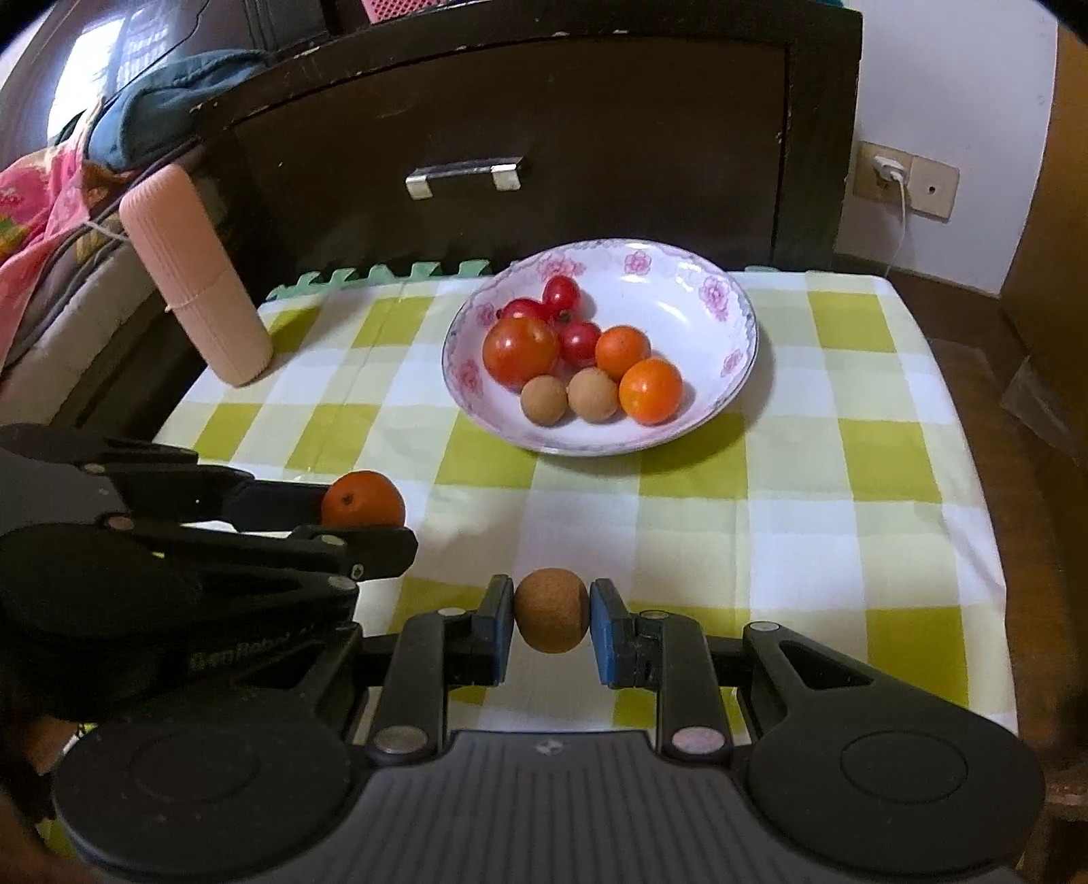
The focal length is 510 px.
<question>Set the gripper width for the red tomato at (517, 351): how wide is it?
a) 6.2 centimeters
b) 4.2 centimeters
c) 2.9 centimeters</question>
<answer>b) 4.2 centimeters</answer>
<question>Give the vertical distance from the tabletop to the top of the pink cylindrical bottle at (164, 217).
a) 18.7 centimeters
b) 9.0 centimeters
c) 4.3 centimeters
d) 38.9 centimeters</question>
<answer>a) 18.7 centimeters</answer>
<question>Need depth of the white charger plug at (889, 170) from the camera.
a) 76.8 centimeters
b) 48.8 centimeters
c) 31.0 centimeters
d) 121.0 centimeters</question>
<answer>b) 48.8 centimeters</answer>
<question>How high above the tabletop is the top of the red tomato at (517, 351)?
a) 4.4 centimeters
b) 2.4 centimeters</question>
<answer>a) 4.4 centimeters</answer>
